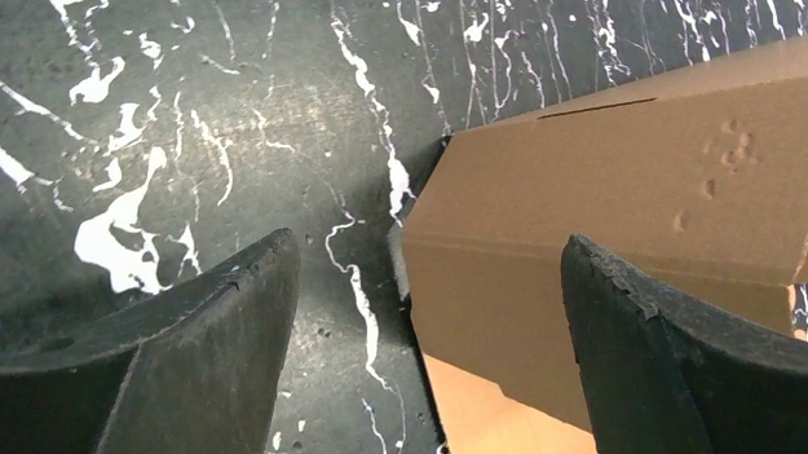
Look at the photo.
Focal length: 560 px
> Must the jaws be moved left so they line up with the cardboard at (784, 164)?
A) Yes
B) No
B
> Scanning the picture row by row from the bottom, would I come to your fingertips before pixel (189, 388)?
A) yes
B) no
B
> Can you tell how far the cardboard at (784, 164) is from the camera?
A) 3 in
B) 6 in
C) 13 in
B
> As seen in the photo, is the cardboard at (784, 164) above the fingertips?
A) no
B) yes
B
